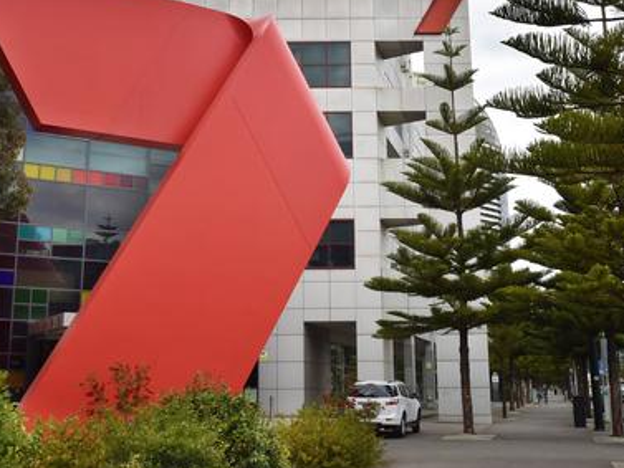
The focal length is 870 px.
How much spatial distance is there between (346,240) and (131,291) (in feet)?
64.5

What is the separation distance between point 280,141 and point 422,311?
20.2 m

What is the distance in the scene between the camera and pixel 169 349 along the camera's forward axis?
11.2 metres

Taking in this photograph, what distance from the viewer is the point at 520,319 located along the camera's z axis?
26404 millimetres

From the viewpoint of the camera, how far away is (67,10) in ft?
34.4

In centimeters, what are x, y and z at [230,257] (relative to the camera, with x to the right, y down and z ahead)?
(-110, 31, 1172)

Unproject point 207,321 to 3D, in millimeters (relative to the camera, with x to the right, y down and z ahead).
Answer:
(-1396, 1166, 11585)

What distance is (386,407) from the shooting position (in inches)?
886

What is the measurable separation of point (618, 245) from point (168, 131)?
965 cm

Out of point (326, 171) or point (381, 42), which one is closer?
point (326, 171)

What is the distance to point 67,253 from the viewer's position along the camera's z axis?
90.2ft

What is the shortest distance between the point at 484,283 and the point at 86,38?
1594 cm

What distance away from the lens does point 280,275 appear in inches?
487

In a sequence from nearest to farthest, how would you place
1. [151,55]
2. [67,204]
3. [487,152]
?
1. [487,152]
2. [151,55]
3. [67,204]

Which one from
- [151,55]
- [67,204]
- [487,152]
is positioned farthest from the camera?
[67,204]

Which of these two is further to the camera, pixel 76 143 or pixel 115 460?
pixel 76 143

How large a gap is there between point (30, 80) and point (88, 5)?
133cm

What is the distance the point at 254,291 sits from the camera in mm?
12052

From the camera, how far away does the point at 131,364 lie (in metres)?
10.8

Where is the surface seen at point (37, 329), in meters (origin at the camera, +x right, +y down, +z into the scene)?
(-8.57, 3.00, 26.72)

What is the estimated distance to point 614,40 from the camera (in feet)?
27.4

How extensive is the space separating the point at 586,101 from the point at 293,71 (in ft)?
16.9

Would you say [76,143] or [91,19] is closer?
[91,19]
